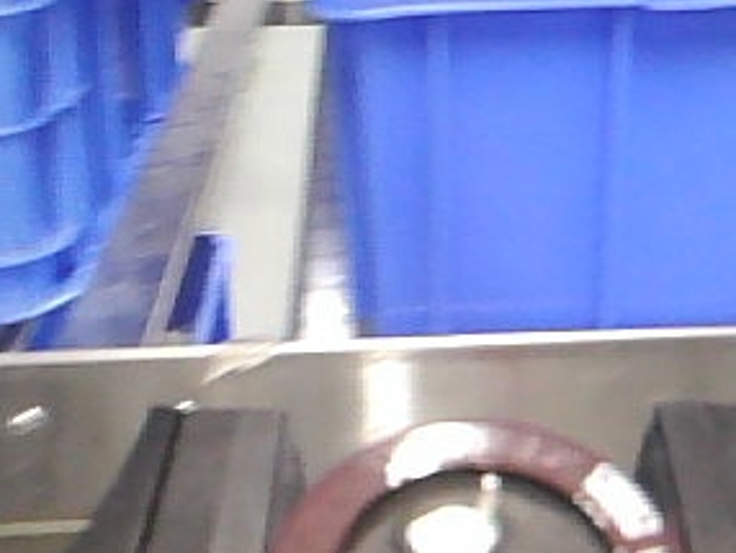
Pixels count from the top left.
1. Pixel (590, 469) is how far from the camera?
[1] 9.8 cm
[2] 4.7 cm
1
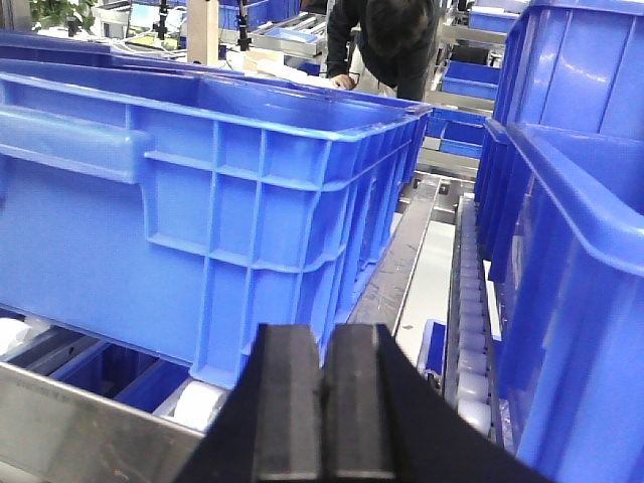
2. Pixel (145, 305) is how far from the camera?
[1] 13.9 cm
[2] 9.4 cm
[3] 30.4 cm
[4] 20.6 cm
3
